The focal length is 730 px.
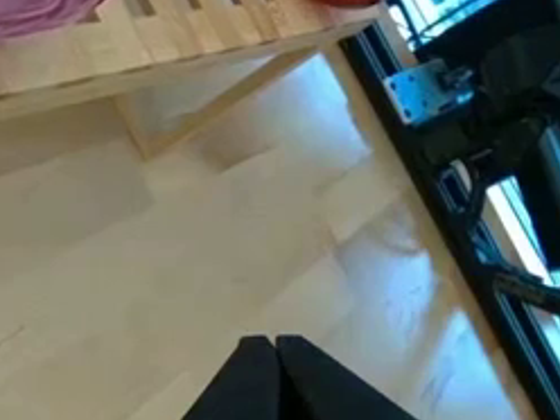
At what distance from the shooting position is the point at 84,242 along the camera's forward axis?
395mm

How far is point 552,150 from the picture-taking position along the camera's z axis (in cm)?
94.8

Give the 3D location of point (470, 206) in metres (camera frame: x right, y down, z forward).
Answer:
(0.188, -0.003, 0.759)

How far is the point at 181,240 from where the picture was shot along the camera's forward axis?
458mm

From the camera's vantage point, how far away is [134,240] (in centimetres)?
42.6

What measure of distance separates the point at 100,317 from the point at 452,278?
451mm

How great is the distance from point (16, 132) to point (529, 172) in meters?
0.728

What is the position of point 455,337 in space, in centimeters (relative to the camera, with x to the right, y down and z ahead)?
(16.1, 12.0, 70.0)

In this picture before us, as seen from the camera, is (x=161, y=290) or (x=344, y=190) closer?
(x=161, y=290)

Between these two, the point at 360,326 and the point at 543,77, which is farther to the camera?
the point at 543,77

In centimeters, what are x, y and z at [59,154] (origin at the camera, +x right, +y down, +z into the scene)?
(-12.6, -3.1, 40.6)

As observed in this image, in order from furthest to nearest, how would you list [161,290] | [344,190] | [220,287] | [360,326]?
1. [344,190]
2. [360,326]
3. [220,287]
4. [161,290]

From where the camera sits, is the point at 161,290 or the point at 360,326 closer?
the point at 161,290

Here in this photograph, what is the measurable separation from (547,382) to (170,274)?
497mm

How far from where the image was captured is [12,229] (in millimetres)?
361

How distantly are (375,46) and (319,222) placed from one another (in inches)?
10.48

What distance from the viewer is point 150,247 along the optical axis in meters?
0.433

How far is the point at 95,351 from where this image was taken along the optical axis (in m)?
0.373

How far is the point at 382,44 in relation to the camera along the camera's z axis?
795 millimetres

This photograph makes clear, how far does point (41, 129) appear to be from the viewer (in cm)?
40.3

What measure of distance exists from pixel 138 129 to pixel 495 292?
440 mm

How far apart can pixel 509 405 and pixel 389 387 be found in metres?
0.214

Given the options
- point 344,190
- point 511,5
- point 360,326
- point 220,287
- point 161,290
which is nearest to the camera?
point 161,290
